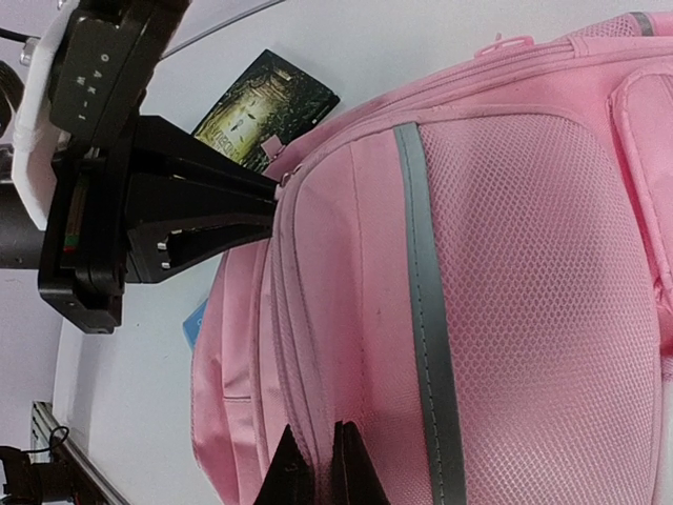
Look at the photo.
Q1. Looking at this photo, what's the depth of the point at x=131, y=429? Report lengths in millimetres.
A1. 353

Q2. How far is the point at x=121, y=238 away from the point at x=332, y=321? Report lengths in millimetres.
A2. 75

Q3. Between the point at x=115, y=435 and the point at x=594, y=419, how far is it? Report lengths in millimetres.
A3. 492

Q4. What's the range from the camera to the point at x=462, y=188? Report lengths in millimetres.
A4. 119

